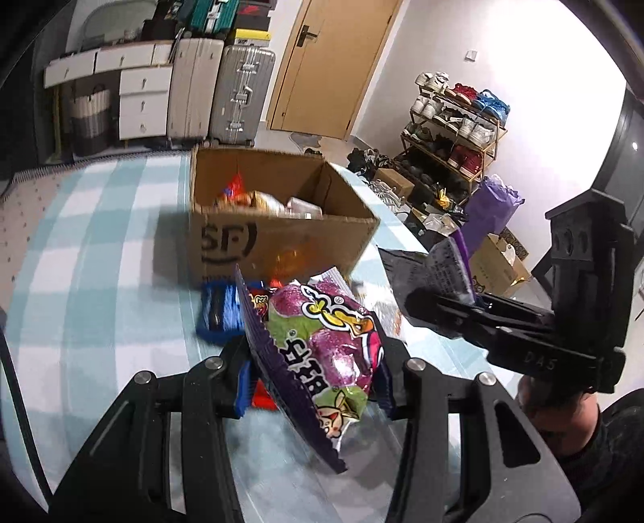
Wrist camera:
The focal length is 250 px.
How far off is the spot at (129, 140) from whoever took this picture? No need to be exact.
Around 1202 millimeters
Not the pixel distance, the real one: how far is the spot at (129, 140) from the spot at (336, 363)? No need to be exact.
Around 1874 millimeters
Estimate how far the spot at (464, 317) lies from the spot at (411, 283) in the physical scene. No need to be exact.
Around 43 millimeters
Estimate the camera's range to the spot at (330, 96). No need to be exact.
Around 2075 millimeters
